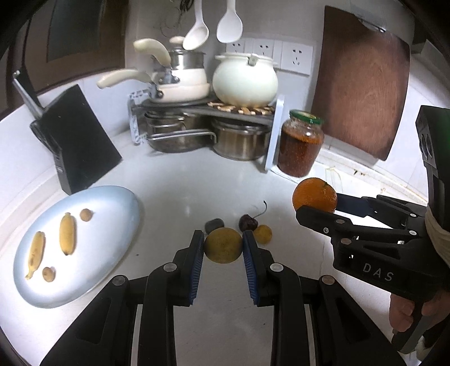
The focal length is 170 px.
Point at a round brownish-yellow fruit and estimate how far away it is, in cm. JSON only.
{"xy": [224, 241], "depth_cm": 11.1}
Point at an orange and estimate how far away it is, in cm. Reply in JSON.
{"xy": [313, 192], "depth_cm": 14.3}
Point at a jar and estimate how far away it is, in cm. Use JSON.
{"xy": [302, 134], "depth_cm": 31.9}
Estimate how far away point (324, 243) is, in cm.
24.3
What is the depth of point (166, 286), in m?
0.062
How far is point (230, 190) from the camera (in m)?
0.338
